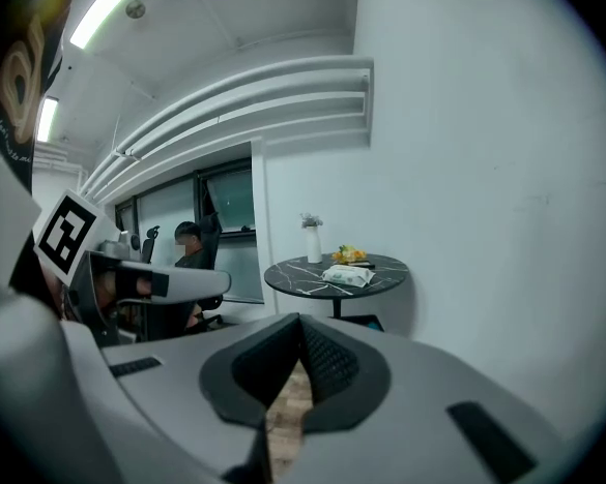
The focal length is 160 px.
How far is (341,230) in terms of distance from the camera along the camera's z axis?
1.28m

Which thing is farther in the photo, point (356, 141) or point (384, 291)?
point (356, 141)

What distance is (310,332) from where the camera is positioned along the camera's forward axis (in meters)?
0.09

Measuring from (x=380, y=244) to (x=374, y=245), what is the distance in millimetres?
76

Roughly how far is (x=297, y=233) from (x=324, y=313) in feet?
2.52

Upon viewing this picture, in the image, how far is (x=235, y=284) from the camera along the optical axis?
183.9 centimetres

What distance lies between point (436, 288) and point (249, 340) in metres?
0.72

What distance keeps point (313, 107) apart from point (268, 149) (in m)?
0.57

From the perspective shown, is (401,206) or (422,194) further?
(401,206)

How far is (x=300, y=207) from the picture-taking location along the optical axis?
4.280 feet

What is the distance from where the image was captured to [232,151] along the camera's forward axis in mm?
1393

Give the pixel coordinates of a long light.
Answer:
[99, 12]

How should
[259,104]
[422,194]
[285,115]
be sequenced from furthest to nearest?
[285,115], [259,104], [422,194]

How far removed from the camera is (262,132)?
124.5 centimetres

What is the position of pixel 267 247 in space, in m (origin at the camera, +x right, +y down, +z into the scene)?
(-0.307, 0.050, 1.338)

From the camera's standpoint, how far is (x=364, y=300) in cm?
128.6

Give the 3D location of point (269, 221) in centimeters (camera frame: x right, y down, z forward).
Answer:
(-29.3, -17.8, 135.2)

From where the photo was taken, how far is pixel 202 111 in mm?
950
